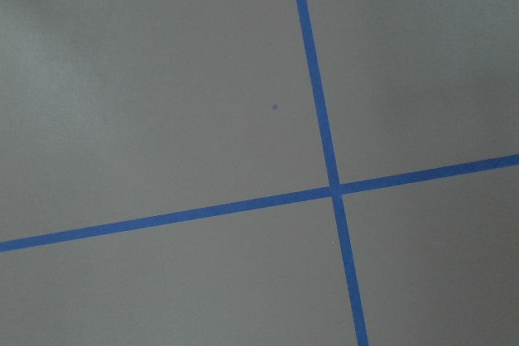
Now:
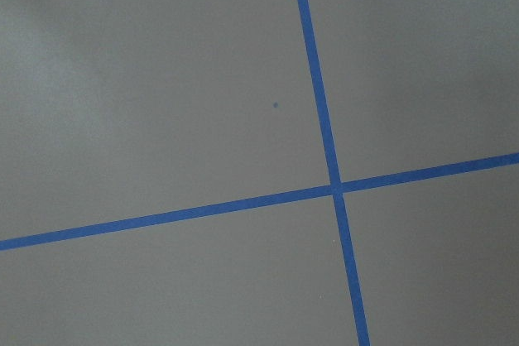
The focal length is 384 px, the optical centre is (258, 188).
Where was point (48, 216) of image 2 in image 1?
[49, 217]
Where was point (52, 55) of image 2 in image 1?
[53, 57]
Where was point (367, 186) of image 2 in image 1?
[366, 188]
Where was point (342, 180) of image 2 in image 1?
[341, 182]
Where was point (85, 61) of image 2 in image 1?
[86, 63]
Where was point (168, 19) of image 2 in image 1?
[168, 21]
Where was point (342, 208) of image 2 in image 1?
[341, 209]
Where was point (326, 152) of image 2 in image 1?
[325, 154]
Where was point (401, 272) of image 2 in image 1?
[400, 274]
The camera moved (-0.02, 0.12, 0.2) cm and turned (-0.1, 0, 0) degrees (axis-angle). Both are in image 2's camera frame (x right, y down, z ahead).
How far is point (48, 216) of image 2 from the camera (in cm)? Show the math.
Same point in image 1: (49, 217)
Lens distortion: small
Corrected for the turn = (49, 217) rotated by (0.1, 0, 0) degrees = (49, 216)
Parallax in x = 49 - 48 = 1 px, too small to triangulate
Depth ≈ 39.5 cm
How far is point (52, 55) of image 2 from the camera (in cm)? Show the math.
Same point in image 1: (53, 57)
Lens distortion: small
Corrected for the turn = (53, 57) rotated by (0.1, 0, 0) degrees = (53, 56)
Parallax in x = 53 - 52 = 1 px, too small to triangulate
Depth ≈ 40.1 cm
